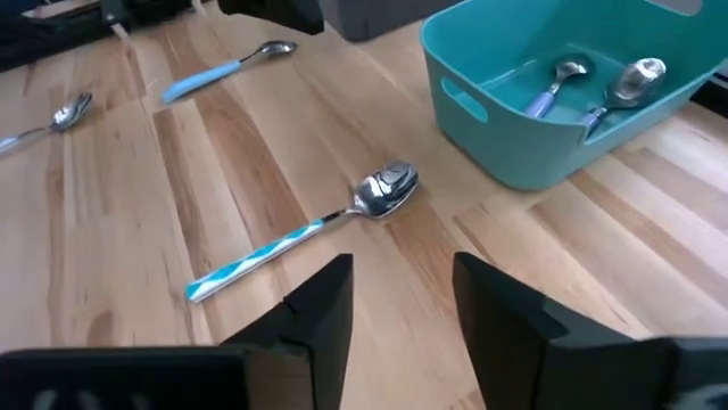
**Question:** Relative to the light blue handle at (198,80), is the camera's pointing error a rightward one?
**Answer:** yes

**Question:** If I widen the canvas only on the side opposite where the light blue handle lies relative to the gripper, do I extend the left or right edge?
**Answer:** right

